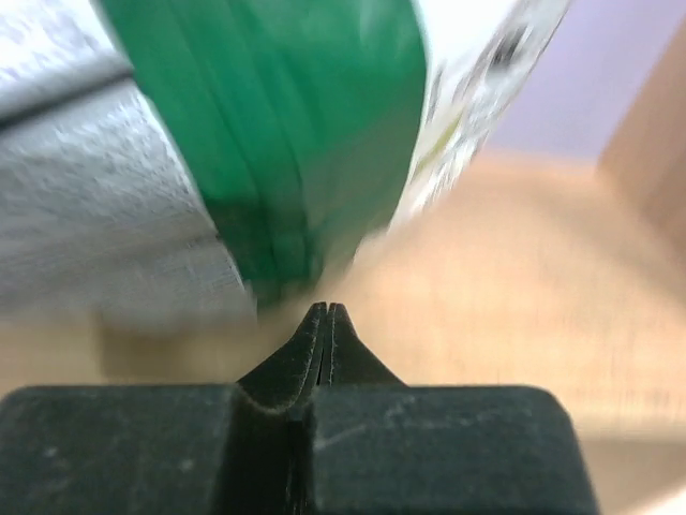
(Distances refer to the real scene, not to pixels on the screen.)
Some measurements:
The distance from the spot at pixel (527,500) to the spot at pixel (166,413) is 28 mm.
The spot at pixel (265,383) has a depth from the camera of 81 mm.
The vector from the spot at pixel (314,327) to the spot at pixel (265,383) has a length of 39 mm.
Of the spot at pixel (416,491) and the spot at pixel (336,322), the one farther from the camera is the spot at pixel (336,322).
